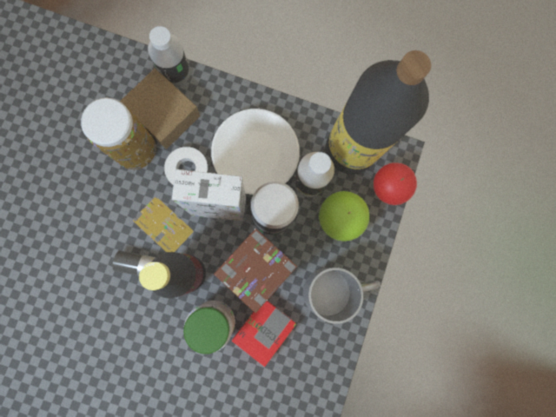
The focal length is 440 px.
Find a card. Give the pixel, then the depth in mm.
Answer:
(162,225), 710 mm

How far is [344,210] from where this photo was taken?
2.148ft

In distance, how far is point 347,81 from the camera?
1628 mm

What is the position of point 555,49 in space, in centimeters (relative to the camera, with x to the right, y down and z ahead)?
(107.1, -61.2, 168.4)

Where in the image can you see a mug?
[335, 294]

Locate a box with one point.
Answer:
(264, 333)

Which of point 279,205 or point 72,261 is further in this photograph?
point 72,261

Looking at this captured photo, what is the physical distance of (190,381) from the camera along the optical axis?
68.0 cm

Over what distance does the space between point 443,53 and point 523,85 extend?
1.071ft

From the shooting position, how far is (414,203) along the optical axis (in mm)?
1575

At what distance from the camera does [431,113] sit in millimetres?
1625

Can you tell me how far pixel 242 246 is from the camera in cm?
51.3

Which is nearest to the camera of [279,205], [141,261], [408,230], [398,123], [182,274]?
[398,123]

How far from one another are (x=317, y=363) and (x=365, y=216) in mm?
245

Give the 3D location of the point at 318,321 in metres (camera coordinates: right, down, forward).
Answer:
(0.065, 0.182, 0.701)

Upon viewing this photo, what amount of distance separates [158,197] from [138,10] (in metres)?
1.206

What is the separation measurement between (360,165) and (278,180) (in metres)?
0.134

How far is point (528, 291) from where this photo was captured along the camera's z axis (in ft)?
5.085

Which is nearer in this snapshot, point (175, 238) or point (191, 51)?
point (175, 238)

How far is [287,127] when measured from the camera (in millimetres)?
721
